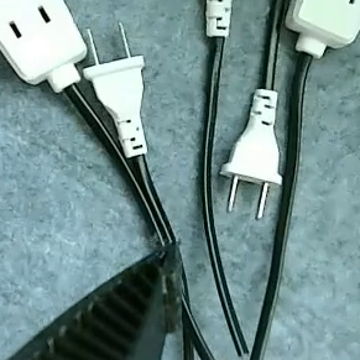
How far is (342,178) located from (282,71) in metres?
0.052

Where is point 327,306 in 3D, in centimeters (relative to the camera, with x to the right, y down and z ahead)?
(6.3, 5.4, 23.5)

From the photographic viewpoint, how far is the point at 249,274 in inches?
9.14

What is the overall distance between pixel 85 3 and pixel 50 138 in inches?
2.23

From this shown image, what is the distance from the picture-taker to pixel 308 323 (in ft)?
0.768

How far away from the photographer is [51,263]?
228 millimetres

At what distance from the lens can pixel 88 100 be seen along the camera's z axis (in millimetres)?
226

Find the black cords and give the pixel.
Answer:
(209, 221)

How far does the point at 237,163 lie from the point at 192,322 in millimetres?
66

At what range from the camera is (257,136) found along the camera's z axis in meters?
0.224

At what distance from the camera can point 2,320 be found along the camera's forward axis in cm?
22.7

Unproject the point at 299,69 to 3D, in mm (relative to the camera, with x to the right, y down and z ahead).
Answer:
(50, -46, 230)

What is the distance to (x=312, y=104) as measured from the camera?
23.6 cm

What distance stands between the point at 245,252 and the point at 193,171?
4.0cm

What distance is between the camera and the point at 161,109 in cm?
23.2
